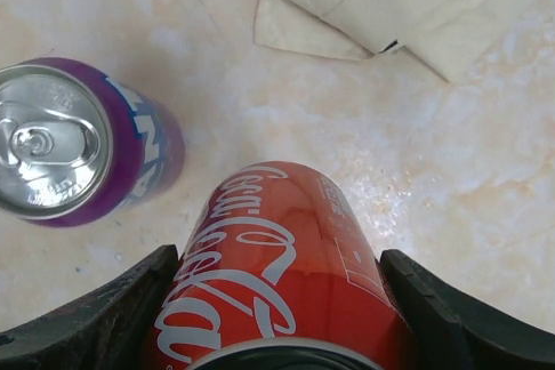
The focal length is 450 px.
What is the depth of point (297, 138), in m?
0.275
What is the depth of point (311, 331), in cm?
8.4
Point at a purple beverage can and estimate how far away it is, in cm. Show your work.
Position in the image: (62, 145)
Endpoints: (27, 219), (106, 75)
Size in pixels = √((106 − 27)² + (219 − 75)²) = 164 px
True size ≈ 6.0 cm
Distance = focal length × true size ÷ size in pixels = 450 × 6.0 ÷ 164 = 16.5 cm
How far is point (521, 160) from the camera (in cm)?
28.5
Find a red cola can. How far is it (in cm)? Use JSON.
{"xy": [280, 347], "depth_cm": 7.9}
